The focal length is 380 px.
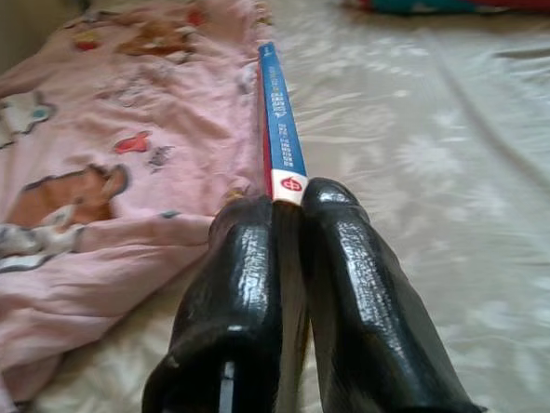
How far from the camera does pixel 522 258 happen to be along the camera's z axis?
410 mm

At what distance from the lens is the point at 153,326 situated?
0.398 meters

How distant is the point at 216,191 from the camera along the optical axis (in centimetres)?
49.9

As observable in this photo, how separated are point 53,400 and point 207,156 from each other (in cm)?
34.8

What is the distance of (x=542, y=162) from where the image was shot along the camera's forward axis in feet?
1.637

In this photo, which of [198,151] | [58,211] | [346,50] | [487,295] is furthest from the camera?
[346,50]

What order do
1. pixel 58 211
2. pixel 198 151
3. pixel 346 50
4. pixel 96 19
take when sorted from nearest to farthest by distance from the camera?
1. pixel 58 211
2. pixel 198 151
3. pixel 346 50
4. pixel 96 19

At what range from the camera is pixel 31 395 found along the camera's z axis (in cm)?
35.2

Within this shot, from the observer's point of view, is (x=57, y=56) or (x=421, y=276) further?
(x=57, y=56)

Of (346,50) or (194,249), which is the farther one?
(346,50)

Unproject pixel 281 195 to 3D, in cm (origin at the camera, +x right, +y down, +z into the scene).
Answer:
(0.1, -0.3, 9.1)

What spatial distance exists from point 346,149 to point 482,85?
0.907 feet

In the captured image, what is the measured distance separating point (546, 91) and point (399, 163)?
29.0 cm

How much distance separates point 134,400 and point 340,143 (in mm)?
430

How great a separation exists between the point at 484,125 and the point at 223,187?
40.4 cm

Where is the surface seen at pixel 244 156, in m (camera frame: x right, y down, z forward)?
(-0.046, -0.073, 0.544)

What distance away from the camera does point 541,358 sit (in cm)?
34.1

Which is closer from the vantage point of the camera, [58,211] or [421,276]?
[421,276]

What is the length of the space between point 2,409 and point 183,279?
7.62 inches

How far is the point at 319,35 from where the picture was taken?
2.692ft

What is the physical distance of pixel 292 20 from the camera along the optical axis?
88.4 cm

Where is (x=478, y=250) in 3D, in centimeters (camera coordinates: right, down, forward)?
(23.1, 5.0, 42.4)

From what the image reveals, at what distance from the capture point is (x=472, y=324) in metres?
0.369
